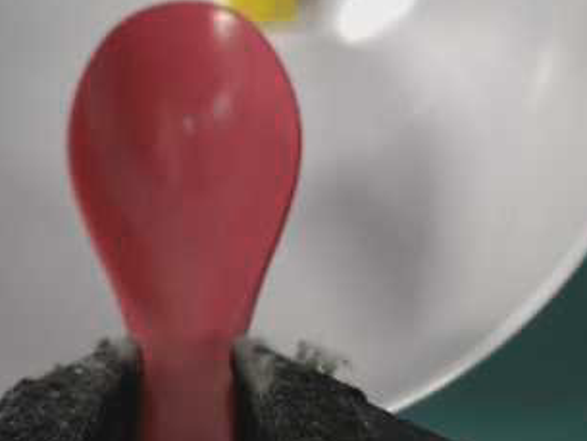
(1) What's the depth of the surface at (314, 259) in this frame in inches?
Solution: 9.0 inches
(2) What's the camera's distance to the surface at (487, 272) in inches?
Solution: 7.9 inches
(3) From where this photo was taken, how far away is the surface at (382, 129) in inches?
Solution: 9.2 inches
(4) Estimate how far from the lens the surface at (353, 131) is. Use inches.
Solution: 9.3 inches
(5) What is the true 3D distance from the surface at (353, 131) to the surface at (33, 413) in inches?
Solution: 5.1 inches
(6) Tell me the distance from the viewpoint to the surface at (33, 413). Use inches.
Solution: 4.6 inches
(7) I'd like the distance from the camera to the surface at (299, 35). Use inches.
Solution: 9.4 inches
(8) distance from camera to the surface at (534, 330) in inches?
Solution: 10.2 inches
